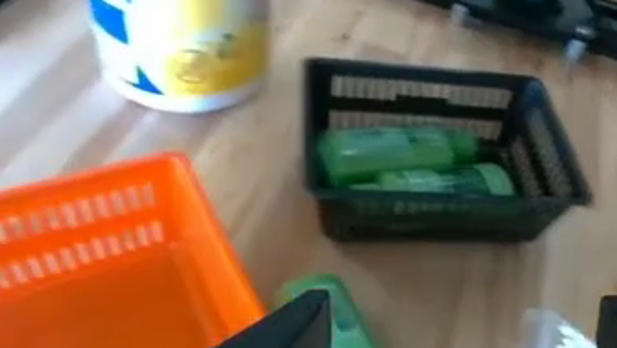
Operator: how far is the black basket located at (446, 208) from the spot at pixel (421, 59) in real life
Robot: I'd say 20.3cm.
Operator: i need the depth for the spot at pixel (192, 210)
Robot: Approximately 29.1cm.
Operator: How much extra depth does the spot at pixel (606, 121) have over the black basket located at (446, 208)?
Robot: By about 13.1cm.
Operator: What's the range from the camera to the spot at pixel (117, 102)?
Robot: Estimated at 41.6cm.
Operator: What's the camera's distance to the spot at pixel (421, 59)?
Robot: Somewhere near 48.3cm.
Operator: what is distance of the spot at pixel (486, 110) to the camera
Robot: Its depth is about 38.8cm.
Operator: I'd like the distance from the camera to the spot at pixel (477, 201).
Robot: The depth is 30.6cm.
